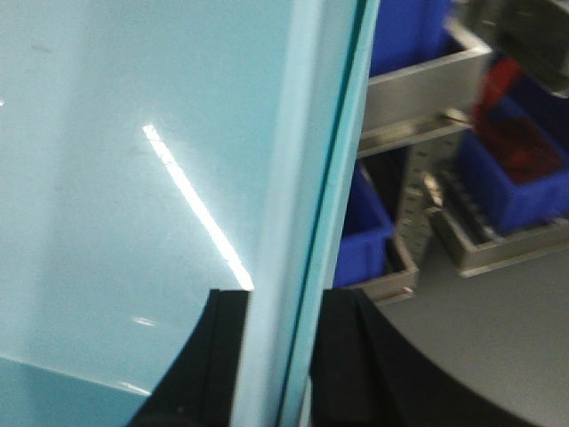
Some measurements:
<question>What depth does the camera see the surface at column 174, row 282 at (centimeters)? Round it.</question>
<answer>It's roughly 22 centimeters from the lens.</answer>
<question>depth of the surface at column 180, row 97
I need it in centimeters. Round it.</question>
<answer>It's roughly 22 centimeters from the lens.</answer>
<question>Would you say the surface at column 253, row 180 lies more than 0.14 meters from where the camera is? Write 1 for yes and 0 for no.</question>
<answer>1</answer>
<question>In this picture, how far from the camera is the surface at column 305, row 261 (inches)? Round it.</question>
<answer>Somewhere near 4 inches.</answer>
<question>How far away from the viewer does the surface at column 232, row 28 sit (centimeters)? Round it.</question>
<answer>That's 21 centimeters.</answer>
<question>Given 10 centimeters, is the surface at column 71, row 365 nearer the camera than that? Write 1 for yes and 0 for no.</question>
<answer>0</answer>
